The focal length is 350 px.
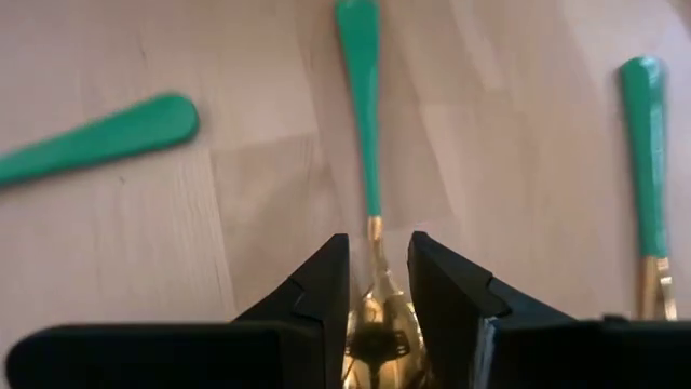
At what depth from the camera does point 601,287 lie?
0.496 feet

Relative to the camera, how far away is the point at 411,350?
5.14 inches

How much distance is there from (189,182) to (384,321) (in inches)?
3.77

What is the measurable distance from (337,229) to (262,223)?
3.0cm

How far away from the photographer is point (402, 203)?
15.1 centimetres

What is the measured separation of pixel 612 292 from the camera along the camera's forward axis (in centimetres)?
15.1

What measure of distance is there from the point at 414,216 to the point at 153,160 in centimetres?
11.1

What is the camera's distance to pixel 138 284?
13.1cm

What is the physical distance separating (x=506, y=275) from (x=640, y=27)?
6.51 inches

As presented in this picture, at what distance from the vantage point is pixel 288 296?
0.065 metres

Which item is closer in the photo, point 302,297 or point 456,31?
point 302,297

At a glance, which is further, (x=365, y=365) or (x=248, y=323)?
(x=365, y=365)

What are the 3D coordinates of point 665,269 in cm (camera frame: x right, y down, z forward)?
(14.5, 3.4, 15.7)

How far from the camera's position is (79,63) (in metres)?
0.151

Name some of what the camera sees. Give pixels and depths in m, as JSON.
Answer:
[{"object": "spoon", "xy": [368, 162], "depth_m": 0.152}]

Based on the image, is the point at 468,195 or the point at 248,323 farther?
the point at 468,195

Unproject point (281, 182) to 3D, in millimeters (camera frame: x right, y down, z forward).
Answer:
(-27, -5, 148)

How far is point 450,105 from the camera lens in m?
0.167
